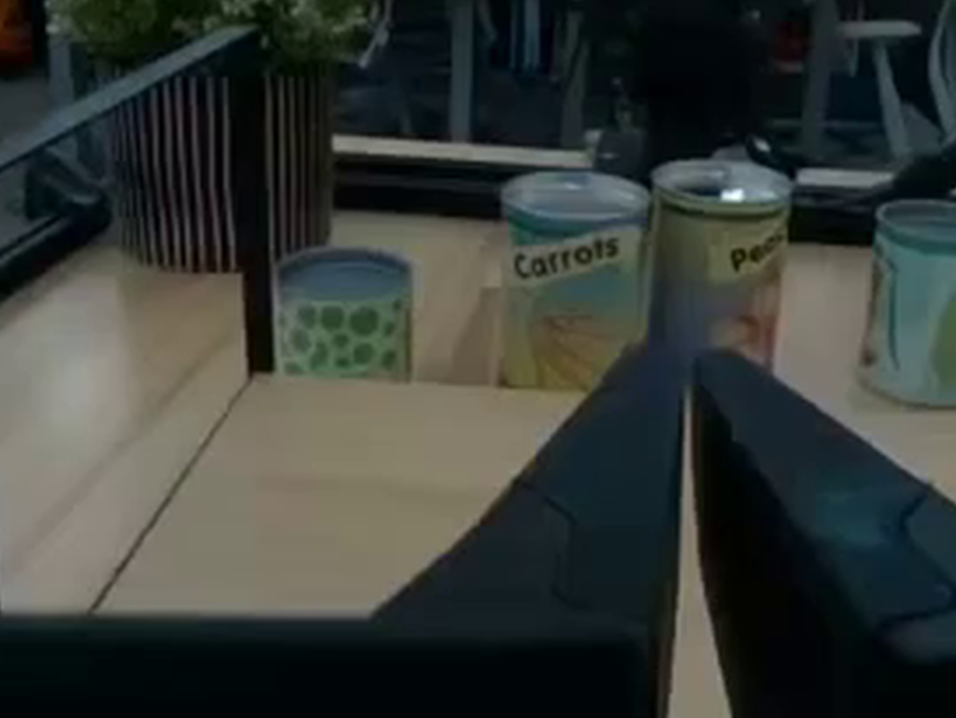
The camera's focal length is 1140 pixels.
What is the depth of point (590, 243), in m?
0.510
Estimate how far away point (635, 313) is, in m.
0.537
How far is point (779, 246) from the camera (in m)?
0.565
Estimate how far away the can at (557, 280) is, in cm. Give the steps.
Physical size ≈ 6.3 cm
Edge pixels: (506, 280), (642, 280)
Size in the image = 642 - 506 = 136 px
Distance = focal length × physical size / size in the image = 1140 × 6.3 / 136 = 52.8 cm
